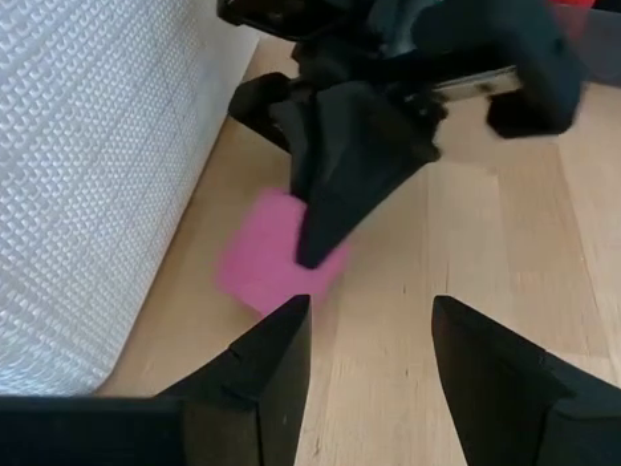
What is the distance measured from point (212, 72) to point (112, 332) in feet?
0.616

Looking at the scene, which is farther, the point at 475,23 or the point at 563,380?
the point at 475,23

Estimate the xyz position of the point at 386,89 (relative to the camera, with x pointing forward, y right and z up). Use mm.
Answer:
(178, 32, 60)

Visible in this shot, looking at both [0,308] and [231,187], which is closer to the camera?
[0,308]

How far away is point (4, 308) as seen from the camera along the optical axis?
140mm

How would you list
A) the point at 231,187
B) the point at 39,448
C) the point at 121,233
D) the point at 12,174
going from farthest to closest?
the point at 231,187, the point at 121,233, the point at 12,174, the point at 39,448

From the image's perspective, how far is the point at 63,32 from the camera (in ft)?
0.497

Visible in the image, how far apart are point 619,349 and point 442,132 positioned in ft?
0.635

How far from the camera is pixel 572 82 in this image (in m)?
0.150

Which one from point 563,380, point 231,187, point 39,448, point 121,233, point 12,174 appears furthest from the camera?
point 231,187

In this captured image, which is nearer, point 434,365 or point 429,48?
point 429,48

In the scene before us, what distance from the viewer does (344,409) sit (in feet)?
0.742

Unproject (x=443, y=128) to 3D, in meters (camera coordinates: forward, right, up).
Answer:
(0.341, 0.107, 0.084)

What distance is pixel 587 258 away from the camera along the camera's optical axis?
26.3 cm

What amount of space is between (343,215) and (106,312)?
0.413 feet

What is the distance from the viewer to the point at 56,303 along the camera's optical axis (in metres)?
0.168

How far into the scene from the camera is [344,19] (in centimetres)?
20.1

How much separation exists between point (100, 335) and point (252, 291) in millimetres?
77

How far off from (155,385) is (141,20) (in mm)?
183

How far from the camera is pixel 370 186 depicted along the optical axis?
194 mm

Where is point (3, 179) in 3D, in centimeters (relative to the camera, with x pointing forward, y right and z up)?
(13.2, -9.2, 1.6)

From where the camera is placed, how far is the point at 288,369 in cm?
7.5

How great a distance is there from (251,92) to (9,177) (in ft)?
0.456
